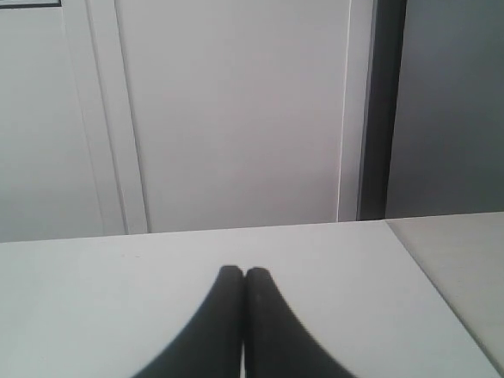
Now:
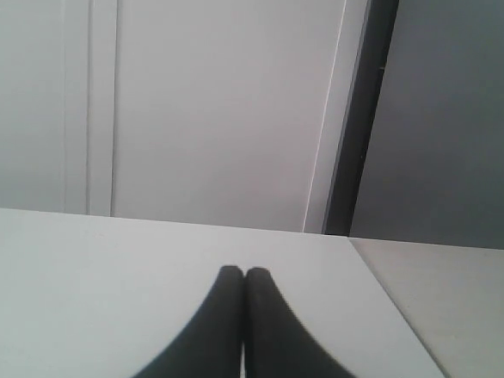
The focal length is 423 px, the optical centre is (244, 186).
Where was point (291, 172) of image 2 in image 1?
[318, 149]
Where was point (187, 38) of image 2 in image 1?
[190, 31]
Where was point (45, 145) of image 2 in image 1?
[72, 163]
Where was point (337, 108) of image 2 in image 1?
[357, 75]
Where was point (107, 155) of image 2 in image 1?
[133, 162]
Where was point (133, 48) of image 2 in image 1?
[138, 52]
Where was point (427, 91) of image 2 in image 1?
[453, 42]
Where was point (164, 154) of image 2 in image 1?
[187, 152]
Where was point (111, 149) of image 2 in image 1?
[135, 156]
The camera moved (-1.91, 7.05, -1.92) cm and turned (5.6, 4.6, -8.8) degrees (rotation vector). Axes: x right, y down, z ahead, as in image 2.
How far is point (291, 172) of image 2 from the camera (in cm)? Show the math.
Match in image 1: (318, 149)
Lens distortion: small
Without the rotation = (318, 149) rotated by (-5.6, -4.6, 8.8) degrees = (285, 199)
Parallax in y = 199 - 172 = 27 px
Pixels from centre = 199 - 186 = 13 px
Depth = (focal length * move down - pixels from centre * move ahead) / parallax = (423 * 7.05 - 13 * (-1.92)) / 27 = (2982.15 - (-24.96)) / 27 = 3007.11 / 27 = 111.4 cm
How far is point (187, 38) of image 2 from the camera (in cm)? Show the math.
Match in image 1: (190, 31)
Lens distortion: small
Without the rotation = (190, 31) rotated by (-5.6, -4.6, 8.8) degrees = (178, 66)
Parallax in y = 66 - 38 = 28 px
Pixels from centre = 66 - 186 = -120 px
Depth = (focal length * move down - pixels from centre * move ahead) / parallax = (423 * 7.05 - (-120) * (-1.92)) / 28 = (2982.15 - 230.4) / 28 = 2751.75 / 28 = 98.3 cm
